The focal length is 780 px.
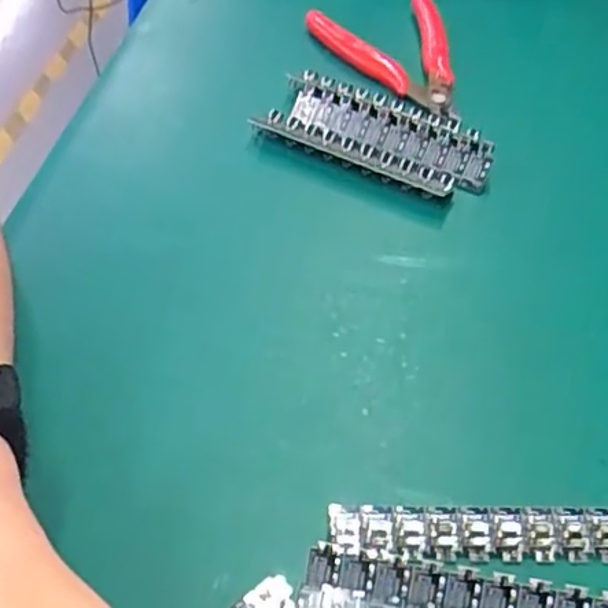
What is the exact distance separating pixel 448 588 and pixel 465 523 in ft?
0.091

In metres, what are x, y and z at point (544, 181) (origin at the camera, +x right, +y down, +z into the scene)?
(0.125, -0.063, 0.413)

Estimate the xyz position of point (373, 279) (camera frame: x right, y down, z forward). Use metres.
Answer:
(0.031, -0.010, 0.347)

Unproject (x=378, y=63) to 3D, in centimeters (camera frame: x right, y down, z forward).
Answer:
(4.1, -13.3, 44.7)

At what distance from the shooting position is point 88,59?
1.843 metres

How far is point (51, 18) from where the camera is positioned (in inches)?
76.48

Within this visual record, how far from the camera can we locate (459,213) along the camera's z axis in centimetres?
38.0

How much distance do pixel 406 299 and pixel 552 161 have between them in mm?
155

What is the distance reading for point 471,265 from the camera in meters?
0.353

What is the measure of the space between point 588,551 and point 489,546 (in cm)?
3.3

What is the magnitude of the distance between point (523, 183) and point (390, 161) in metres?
0.071

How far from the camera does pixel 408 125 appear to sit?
403 millimetres

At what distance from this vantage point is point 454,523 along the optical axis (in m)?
0.261

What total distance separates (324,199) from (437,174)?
5.6 cm

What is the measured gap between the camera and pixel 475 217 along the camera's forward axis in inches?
14.84

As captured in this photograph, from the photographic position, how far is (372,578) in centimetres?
24.2

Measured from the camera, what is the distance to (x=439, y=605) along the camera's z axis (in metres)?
0.238
